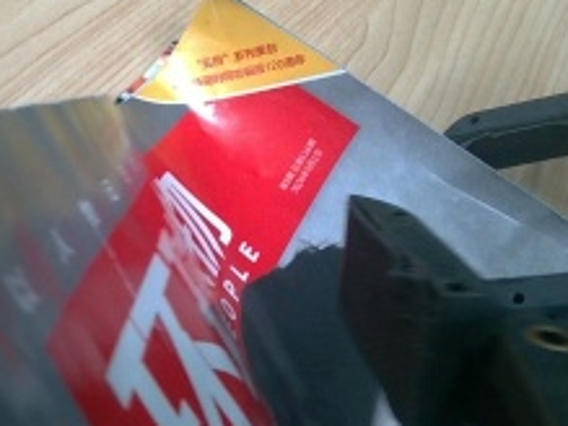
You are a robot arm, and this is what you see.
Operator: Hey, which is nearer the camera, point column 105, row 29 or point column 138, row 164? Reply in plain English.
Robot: It's point column 138, row 164.
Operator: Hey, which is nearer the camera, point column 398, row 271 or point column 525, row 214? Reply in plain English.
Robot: It's point column 398, row 271.
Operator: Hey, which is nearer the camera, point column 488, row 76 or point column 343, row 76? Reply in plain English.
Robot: It's point column 343, row 76.
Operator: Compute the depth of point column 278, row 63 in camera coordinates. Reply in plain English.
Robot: I'd estimate 18.3 centimeters.
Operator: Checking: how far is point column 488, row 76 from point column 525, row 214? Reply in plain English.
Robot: ~7.7 centimeters
